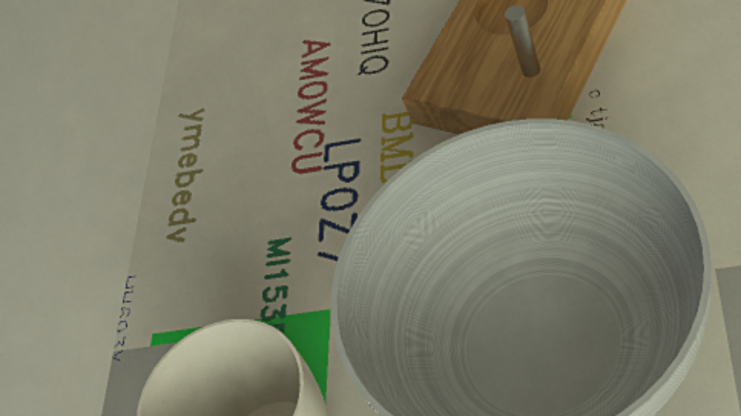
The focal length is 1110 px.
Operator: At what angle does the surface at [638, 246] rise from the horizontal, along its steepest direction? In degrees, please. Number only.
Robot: 46
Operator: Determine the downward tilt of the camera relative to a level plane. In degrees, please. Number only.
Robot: 51
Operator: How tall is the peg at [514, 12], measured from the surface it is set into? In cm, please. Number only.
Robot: 3
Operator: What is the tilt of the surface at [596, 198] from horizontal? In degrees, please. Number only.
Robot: 54
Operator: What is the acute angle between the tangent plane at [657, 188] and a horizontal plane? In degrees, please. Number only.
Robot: 80
